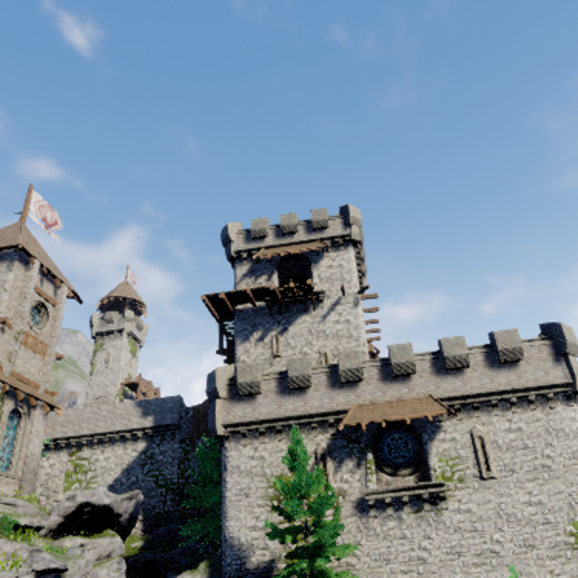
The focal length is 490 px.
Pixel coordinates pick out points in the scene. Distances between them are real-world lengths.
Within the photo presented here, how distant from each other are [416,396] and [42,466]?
113ft

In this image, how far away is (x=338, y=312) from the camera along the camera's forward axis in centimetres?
3706

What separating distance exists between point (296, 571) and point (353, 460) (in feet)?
21.8

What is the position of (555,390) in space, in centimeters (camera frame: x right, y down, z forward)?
(1456, 561, 2567)

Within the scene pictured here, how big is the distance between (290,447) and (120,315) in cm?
5989

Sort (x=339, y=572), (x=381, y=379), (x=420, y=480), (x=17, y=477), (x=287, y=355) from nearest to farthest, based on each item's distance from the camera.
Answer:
(x=339, y=572), (x=420, y=480), (x=381, y=379), (x=17, y=477), (x=287, y=355)

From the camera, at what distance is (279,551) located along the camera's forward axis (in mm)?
24659

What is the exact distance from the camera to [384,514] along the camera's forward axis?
24.6 metres

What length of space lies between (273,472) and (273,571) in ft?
15.7

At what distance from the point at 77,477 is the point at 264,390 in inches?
932

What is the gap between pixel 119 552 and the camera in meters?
29.1

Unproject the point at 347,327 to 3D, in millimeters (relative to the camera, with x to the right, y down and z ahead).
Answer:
(4495, 3009, 36282)

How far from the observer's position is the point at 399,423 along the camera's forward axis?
89.3 ft

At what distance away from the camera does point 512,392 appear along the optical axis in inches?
1026

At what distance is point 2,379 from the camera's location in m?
29.8

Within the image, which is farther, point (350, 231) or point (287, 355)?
point (350, 231)

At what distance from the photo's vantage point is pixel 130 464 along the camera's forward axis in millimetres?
42185

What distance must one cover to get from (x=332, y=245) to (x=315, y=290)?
14.6ft

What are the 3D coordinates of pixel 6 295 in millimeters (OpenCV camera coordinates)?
(-17704, 551, 32496)

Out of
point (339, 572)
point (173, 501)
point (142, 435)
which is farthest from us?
point (142, 435)

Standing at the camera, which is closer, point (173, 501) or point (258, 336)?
point (258, 336)

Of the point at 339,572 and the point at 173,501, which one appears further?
the point at 173,501

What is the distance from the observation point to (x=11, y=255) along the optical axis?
112ft
